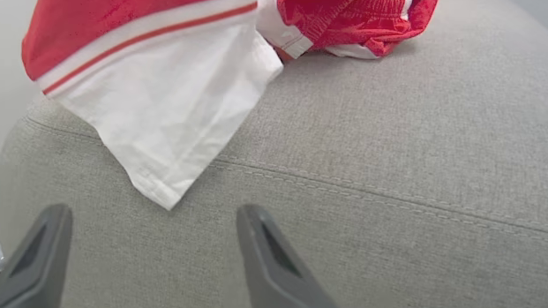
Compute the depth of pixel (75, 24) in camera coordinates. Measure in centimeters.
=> 25.2 cm
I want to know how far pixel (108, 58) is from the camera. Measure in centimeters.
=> 26.4 cm
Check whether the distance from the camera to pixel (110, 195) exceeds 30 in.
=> No
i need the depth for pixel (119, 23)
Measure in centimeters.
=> 25.5 cm
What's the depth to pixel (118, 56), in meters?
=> 0.264 m
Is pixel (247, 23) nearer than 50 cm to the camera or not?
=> Yes
